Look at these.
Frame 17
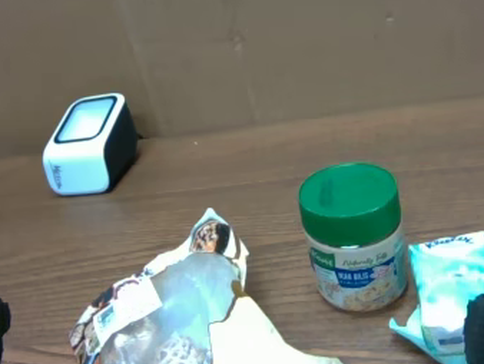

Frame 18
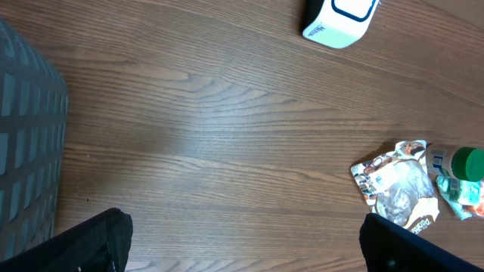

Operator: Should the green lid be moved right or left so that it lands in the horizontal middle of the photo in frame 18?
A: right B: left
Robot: B
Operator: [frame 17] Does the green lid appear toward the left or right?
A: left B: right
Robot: B
